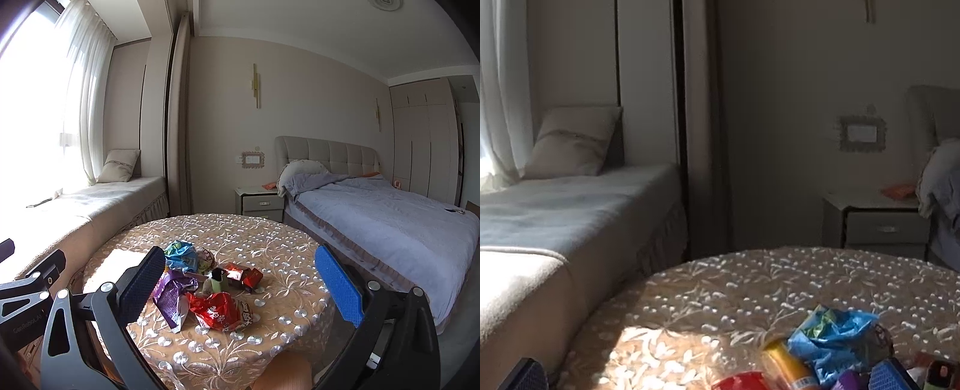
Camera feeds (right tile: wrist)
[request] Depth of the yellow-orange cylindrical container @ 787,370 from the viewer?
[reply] 39.1 centimetres
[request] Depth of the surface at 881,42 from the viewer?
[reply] 200.0 centimetres
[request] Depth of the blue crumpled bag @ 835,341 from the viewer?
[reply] 36.6 centimetres
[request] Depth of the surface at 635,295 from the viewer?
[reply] 68.0 centimetres
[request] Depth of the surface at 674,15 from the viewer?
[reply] 162.2 centimetres
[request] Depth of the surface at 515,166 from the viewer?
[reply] 152.0 centimetres
